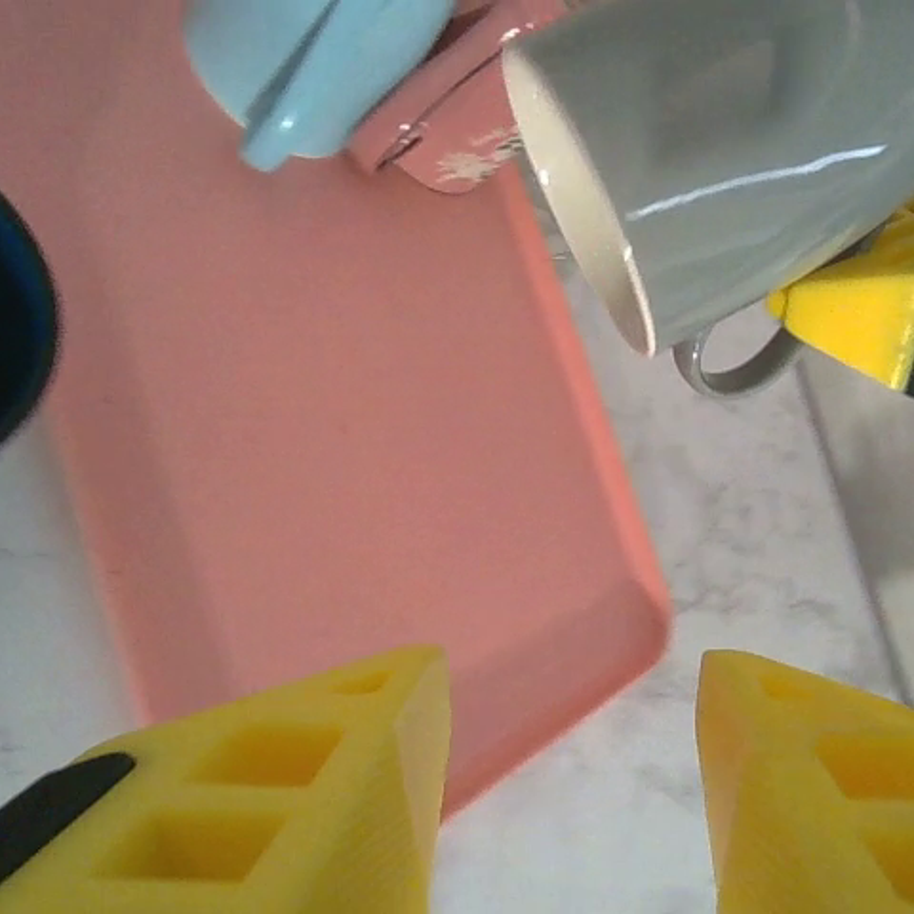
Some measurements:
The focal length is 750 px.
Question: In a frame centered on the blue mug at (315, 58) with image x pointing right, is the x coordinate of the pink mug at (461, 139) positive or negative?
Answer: Positive

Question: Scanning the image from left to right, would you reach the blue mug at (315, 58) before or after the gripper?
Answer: Before

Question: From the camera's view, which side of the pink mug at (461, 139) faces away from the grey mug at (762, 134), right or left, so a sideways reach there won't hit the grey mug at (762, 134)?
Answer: Left

